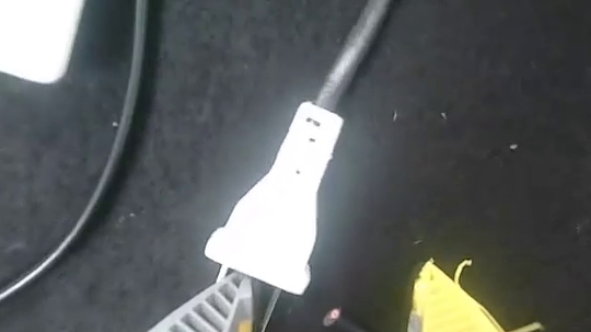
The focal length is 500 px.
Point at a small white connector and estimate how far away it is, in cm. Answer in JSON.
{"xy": [267, 239], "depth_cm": 10.8}
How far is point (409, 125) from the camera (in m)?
0.117
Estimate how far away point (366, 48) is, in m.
0.113
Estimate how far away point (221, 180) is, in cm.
11.5
